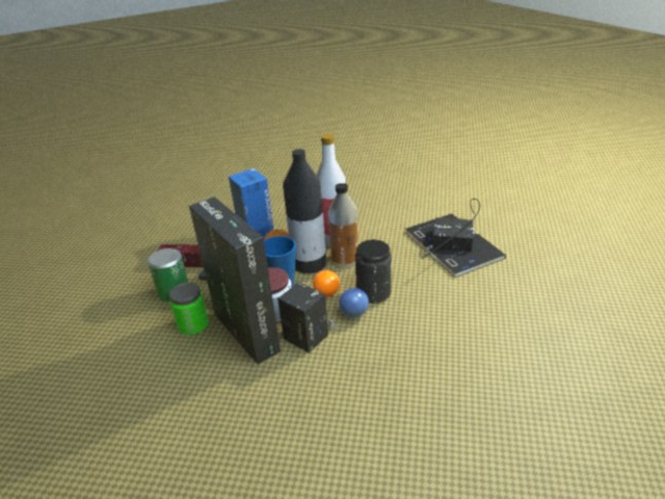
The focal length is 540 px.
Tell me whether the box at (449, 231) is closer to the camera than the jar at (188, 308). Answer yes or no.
no
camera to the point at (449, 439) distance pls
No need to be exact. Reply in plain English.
The point at (449, 439) sits 0.9 m from the camera.
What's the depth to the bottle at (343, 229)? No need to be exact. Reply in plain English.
The z-distance from the camera to the bottle at (343, 229) is 1.3 m.
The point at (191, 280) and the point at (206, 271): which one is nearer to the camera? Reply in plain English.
Comparing the point at (191, 280) with the point at (206, 271), the nearer to the camera is the point at (206, 271).
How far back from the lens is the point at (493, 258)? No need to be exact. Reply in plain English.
The point at (493, 258) is at a depth of 1.3 m.
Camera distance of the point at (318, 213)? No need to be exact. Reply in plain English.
Looking through the camera, the point at (318, 213) is about 1.3 m away.
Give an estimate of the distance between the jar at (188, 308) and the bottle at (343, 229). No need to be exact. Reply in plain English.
Taking depth into account, the jar at (188, 308) and the bottle at (343, 229) are 0.4 m apart.
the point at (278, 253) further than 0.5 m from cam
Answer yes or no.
yes
